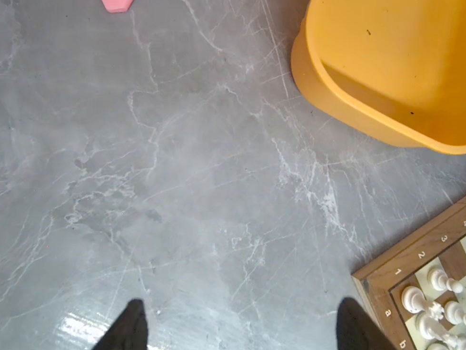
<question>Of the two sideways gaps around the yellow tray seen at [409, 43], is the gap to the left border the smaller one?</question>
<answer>no</answer>
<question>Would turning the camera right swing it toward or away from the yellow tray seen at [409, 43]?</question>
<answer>toward</answer>
